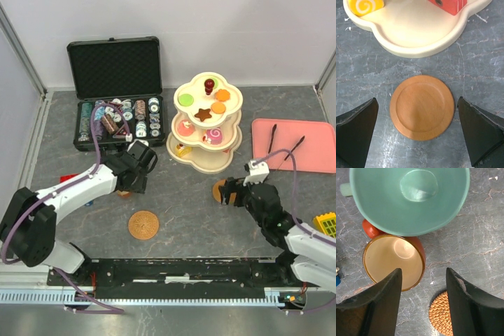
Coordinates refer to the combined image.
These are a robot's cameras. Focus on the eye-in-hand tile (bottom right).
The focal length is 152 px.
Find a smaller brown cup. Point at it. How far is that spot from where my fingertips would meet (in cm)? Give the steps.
Where the fingertips would meet: at (423, 271), depth ≈ 14.9 cm
Smaller brown cup: at (393, 260), depth ≈ 19.5 cm
Ahead = object depth - fingertip depth = 19.5 - 14.9 = 4.6 cm
Right of the fingertips ≈ -3.9 cm
Down from the fingertips ≈ -0.8 cm
Distance = sqrt(ahead^2 + right^2 + down^2) = sqrt(4.6^2 + (-3.9)^2 + (-0.8)^2) = 6.1 cm
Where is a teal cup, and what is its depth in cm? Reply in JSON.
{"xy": [409, 199], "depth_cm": 17.5}
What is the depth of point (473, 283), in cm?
21.0
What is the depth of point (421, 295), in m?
0.228
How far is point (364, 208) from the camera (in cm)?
13.1
